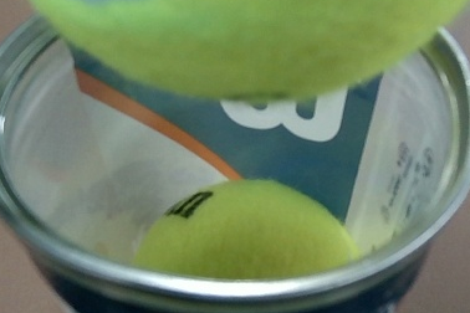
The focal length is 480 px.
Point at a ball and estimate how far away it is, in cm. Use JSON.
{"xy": [244, 227], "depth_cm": 14.1}
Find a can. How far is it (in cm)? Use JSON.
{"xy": [81, 152], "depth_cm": 12.5}
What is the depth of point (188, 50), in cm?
7.0
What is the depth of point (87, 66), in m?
0.118
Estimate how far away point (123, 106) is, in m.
0.130
